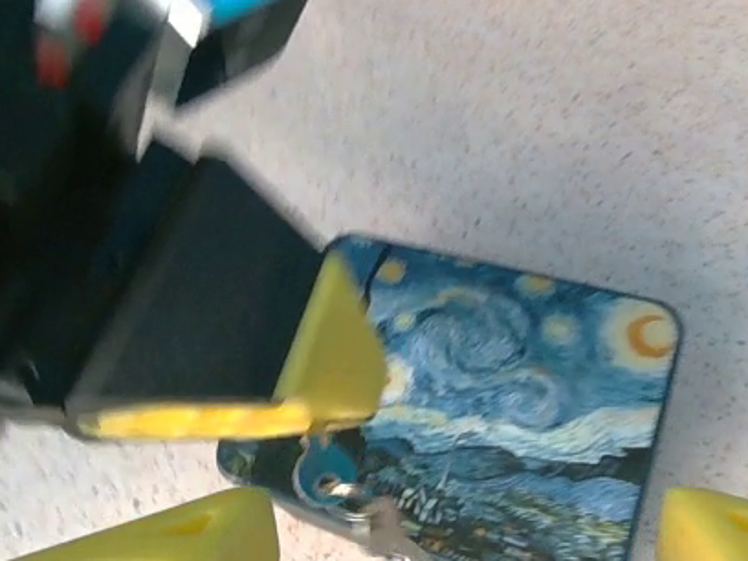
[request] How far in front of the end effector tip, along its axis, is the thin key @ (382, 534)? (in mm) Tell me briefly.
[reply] The approach depth from the fingertips to the thin key @ (382, 534) is about 130 millimeters.
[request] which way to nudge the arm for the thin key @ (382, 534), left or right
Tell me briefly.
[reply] In this image, the thin key @ (382, 534) sits on the gripper's left.
